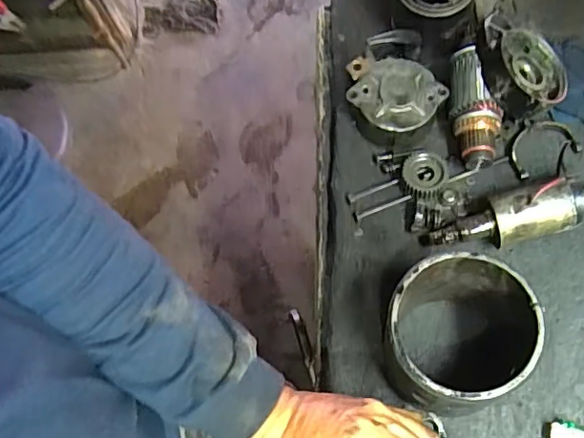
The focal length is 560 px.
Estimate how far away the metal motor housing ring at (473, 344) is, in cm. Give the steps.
Opposite edges: (463, 251), (463, 415)
Real span ~ 12.9 cm
Span in the image = 415 - 251 = 164 px
Depth = focal length * real span / span in the image = 560 * 12.9 / 164 = 44.0 cm
